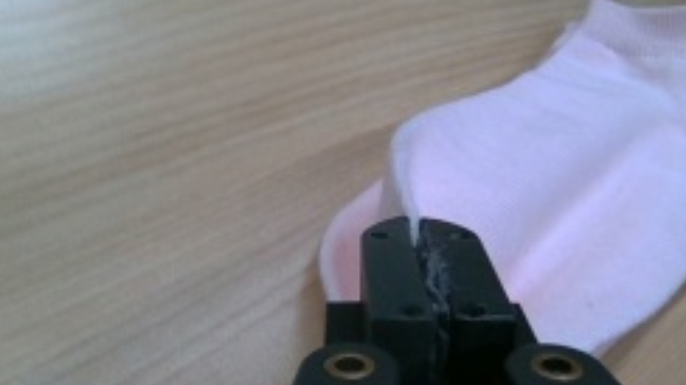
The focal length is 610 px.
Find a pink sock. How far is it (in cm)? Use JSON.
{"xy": [642, 150], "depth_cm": 18.5}
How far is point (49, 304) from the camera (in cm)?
11.7
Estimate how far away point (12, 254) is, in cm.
12.0
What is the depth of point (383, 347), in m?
0.079
